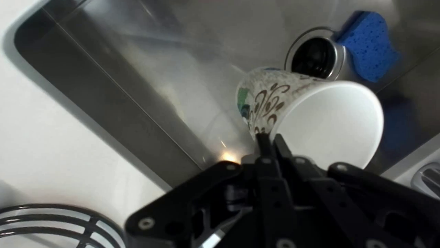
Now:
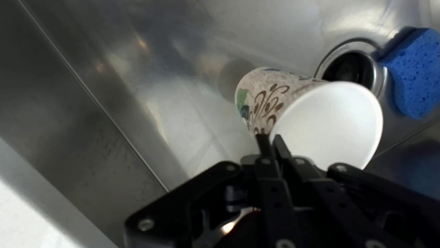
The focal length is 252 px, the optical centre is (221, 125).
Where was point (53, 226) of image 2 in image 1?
[137, 167]
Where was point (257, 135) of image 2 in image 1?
on the gripper
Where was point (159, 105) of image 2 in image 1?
[176, 97]
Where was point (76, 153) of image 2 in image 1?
[136, 134]
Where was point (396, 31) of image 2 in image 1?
[348, 16]
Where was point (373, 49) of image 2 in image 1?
[330, 33]
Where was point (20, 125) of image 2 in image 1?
[112, 123]
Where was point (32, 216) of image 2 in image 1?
[129, 162]
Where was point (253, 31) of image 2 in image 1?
[234, 37]
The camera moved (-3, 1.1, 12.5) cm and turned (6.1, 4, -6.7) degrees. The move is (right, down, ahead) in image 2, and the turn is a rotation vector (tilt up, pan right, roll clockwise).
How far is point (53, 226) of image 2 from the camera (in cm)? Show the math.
In image 1: (137, 167)
Lens distortion: small
With the camera's turn undone = (137, 167) rotated by (-6.1, -4, 6.7) degrees = (109, 185)
Shift in x = 109 - 53 = 56 px
Pixels from centre = 109 - 221 = -112 px
Depth = (focal length * move right - pixels from centre * move ahead) / shift = (252 * (-3) - (-112) * 12.5) / 56 = (-756 - (-1400)) / 56 = 644 / 56 = 11.5 cm
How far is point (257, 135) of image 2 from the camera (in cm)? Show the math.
In image 1: it moves with the camera, so can't triangulate
Estimated depth ~ 16.6 cm
